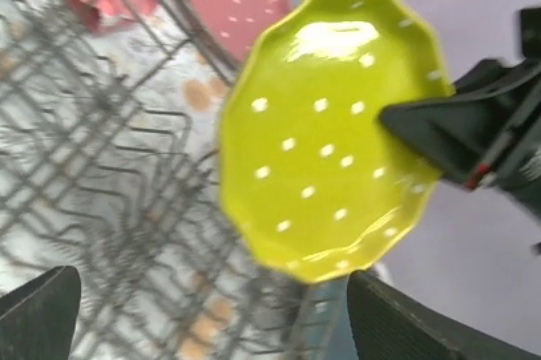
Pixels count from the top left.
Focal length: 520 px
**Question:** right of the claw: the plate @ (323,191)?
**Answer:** Yes.

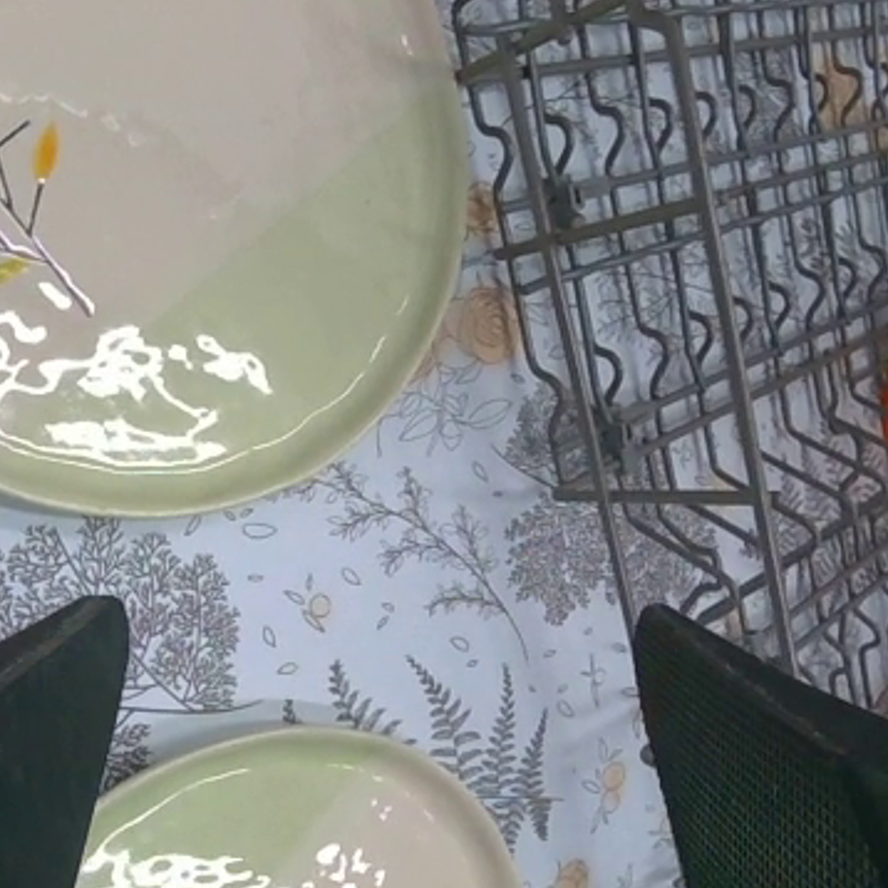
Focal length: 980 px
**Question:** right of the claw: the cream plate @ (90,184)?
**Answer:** No.

